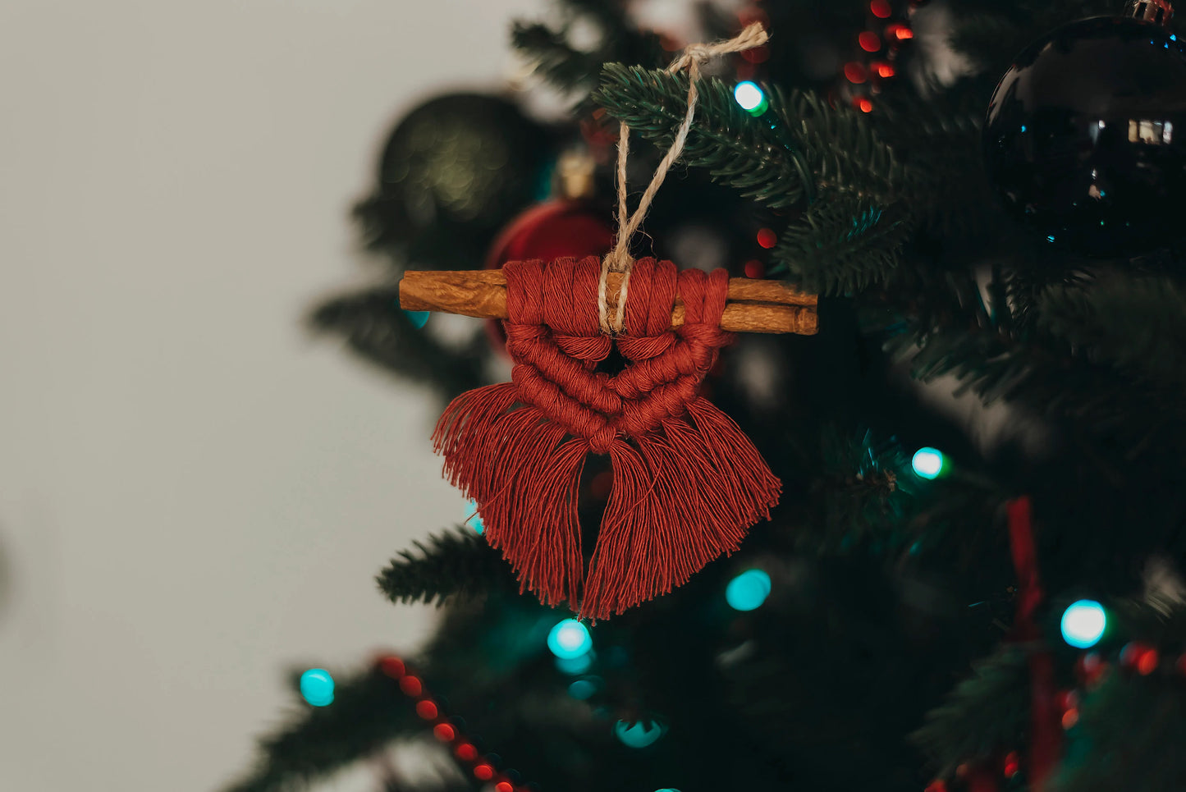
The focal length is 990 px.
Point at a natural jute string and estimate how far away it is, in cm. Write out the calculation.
Position in the image: (644, 203)
Endpoints: (602, 328), (753, 23)
Span in pixels = sqrt((753 - 602)**2 + (328 - 23)**2) = 340 px
Actual span ~ 6.4 cm
Depth = focal length * actual span / span in pixels = 990 * 6.4 / 340 = 18.6 cm
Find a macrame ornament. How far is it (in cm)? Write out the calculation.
Position in the image: (605, 409)
Endpoints: (581, 613), (690, 48)
Span in pixels = sqrt((690 - 581)**2 + (613 - 48)**2) = 575 px
Actual span ~ 11.6 cm
Depth = focal length * actual span / span in pixels = 990 * 11.6 / 575 = 20.0 cm
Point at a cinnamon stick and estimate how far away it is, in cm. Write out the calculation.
Position in the image: (492, 301)
Endpoints: (400, 290), (816, 315)
Span in pixels = sqrt((816 - 400)**2 + (315 - 290)**2) = 417 px
Actual span ~ 8.2 cm
Depth = focal length * actual span / span in pixels = 990 * 8.2 / 417 = 19.5 cm
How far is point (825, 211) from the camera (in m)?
0.176
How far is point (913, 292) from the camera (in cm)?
18.6
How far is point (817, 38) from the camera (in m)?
0.239
